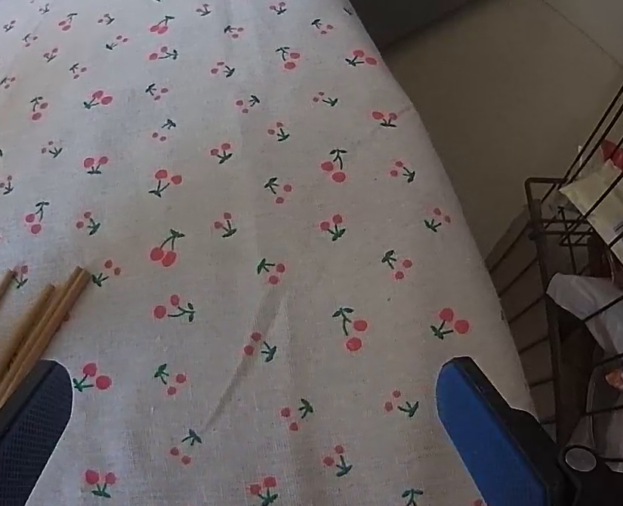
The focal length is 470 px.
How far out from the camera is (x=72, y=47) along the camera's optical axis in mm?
249

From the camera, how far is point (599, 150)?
0.297 metres

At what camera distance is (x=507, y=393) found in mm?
176

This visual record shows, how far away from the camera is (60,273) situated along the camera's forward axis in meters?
0.193

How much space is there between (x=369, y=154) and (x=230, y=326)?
103 mm

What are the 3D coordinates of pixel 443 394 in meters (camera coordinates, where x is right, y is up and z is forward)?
(0.034, -0.036, 0.112)

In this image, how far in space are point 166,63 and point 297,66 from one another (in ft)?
0.248

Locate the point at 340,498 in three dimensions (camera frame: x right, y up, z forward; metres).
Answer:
(0.013, -0.093, 0.159)

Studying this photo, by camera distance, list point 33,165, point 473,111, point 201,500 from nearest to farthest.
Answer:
point 201,500 → point 33,165 → point 473,111

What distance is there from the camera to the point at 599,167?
0.276m

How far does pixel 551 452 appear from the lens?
0.077m

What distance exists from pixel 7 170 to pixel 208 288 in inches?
5.47

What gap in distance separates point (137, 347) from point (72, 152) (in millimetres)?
114

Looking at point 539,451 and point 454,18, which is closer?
point 539,451

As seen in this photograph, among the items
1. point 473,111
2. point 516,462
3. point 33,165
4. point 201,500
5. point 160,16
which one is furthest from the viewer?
point 473,111

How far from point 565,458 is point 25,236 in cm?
23.3

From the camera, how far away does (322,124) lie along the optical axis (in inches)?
8.90

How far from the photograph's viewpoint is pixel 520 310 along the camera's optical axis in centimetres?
34.6

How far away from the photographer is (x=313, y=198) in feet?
0.688

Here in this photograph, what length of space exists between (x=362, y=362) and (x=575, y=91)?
2.388 ft

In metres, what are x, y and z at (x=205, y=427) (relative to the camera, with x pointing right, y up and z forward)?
(-0.040, -0.068, 0.170)

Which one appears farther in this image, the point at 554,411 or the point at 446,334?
the point at 554,411

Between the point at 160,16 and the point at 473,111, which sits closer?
the point at 160,16
